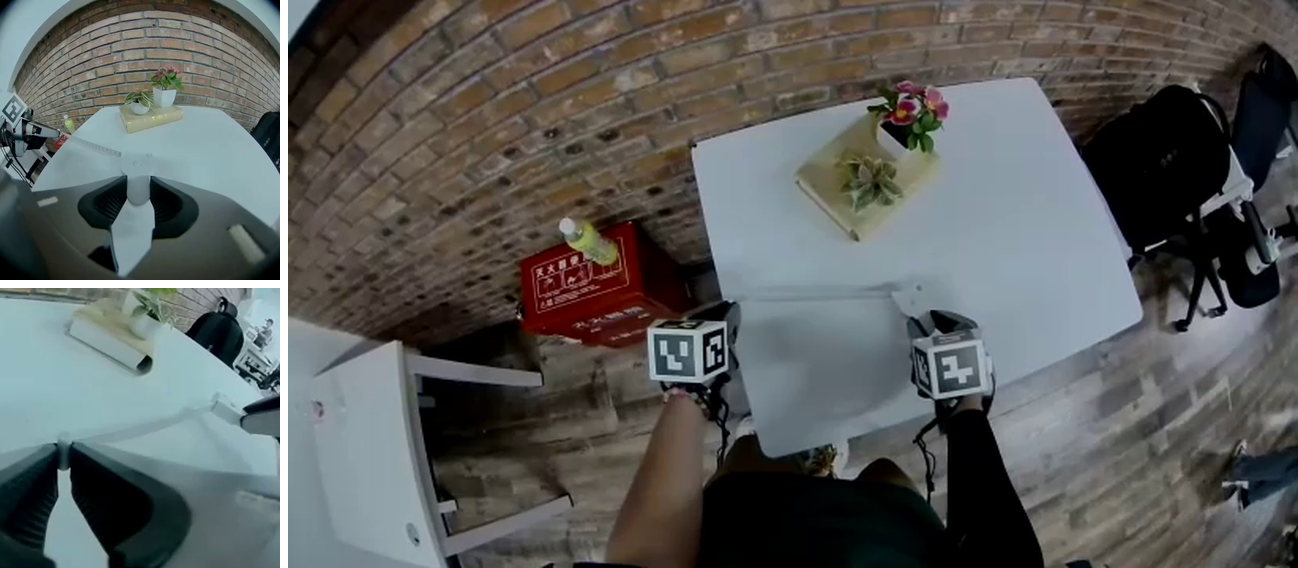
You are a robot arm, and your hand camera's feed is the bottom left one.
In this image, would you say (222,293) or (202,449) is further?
(222,293)

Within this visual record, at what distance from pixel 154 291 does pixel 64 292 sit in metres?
0.22

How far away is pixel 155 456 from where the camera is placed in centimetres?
22.8

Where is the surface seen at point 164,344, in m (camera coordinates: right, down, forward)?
(0.079, -0.225, 0.516)

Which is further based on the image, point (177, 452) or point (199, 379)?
point (199, 379)

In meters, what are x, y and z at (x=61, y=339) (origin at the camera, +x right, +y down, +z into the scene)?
(-0.120, -0.139, 0.259)

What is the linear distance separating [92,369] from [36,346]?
89 mm

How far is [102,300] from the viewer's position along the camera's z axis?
1.153ft

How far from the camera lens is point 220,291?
1.43 metres

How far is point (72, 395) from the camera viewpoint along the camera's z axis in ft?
0.68

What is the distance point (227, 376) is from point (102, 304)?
478 mm

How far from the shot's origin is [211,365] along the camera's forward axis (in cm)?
61.5

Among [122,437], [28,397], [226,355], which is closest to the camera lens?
[28,397]

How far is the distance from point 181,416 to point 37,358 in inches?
9.03

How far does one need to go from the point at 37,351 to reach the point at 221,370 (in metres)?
0.60

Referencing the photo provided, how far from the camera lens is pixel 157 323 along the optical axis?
0.937ft

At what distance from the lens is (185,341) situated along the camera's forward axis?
0.67m

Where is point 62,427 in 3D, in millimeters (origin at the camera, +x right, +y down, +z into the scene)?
(-72, 2, 175)

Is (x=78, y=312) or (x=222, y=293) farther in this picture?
(x=222, y=293)

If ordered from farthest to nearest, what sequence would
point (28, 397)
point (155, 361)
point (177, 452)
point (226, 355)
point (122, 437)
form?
point (226, 355) > point (155, 361) > point (177, 452) > point (122, 437) > point (28, 397)

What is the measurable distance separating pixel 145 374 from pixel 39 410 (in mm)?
198

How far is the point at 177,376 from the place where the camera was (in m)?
0.41

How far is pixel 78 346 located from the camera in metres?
0.27
